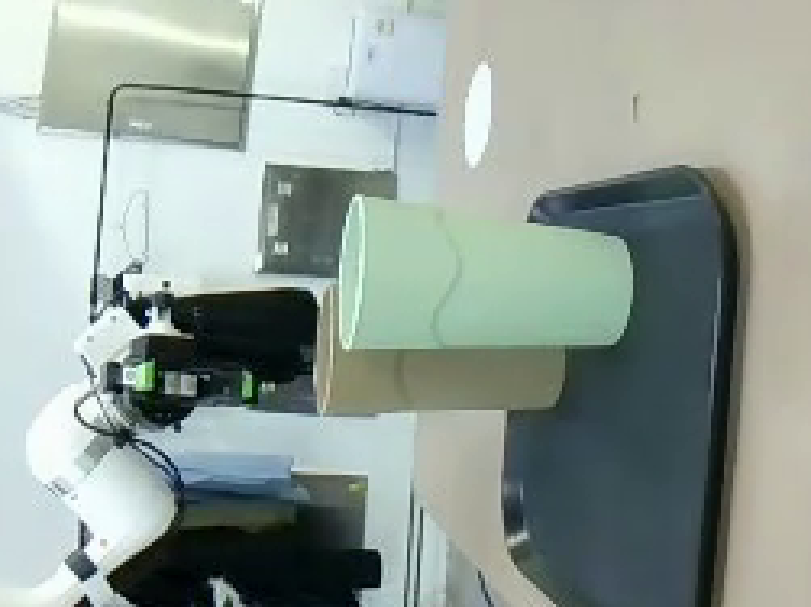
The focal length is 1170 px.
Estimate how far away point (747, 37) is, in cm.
54.6
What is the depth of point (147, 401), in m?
1.043
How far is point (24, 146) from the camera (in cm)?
402.1
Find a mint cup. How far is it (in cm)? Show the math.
Pixel: (431, 276)
Endpoints: (486, 221), (486, 347)
Span in the image = 347 - 221 = 126 px
True span ~ 7.0 cm
Distance = focal length * true span / span in the image = 1170 * 7.0 / 126 = 65.0 cm
